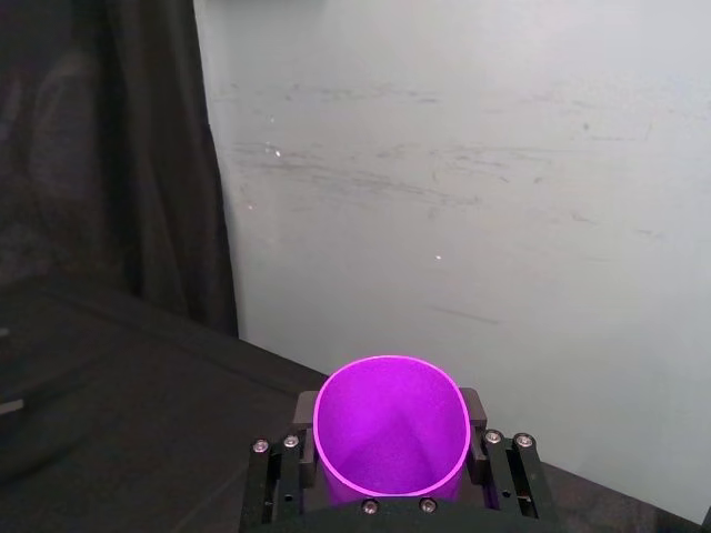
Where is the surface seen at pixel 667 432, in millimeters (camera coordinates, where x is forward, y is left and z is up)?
(596, -423, -219)

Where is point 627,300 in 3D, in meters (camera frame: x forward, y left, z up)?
(0.567, -0.349, -0.035)

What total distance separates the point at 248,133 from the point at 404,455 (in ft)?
2.436

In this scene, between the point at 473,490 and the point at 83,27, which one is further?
the point at 83,27

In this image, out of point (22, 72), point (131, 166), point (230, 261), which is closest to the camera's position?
point (22, 72)

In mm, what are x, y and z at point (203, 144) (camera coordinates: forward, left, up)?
(800, 286, 237)

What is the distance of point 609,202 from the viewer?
0.541 meters

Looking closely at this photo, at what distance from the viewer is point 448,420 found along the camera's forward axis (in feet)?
0.572

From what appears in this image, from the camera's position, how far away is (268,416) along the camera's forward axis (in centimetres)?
42.7

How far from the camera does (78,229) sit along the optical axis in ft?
2.472

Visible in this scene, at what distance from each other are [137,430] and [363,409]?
32.2cm

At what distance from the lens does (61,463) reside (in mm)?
375

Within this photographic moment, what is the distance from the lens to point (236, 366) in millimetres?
503

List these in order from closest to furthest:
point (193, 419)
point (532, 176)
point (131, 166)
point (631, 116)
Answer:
point (193, 419) < point (631, 116) < point (532, 176) < point (131, 166)

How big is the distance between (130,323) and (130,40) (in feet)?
1.540

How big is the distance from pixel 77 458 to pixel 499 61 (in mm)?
630

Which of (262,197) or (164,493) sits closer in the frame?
(164,493)

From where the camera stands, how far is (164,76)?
2.448ft

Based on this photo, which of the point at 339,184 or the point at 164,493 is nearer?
the point at 164,493

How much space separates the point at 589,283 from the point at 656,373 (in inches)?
5.84

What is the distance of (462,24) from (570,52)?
0.139 metres

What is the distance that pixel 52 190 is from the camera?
0.715 meters

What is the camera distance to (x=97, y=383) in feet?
1.562
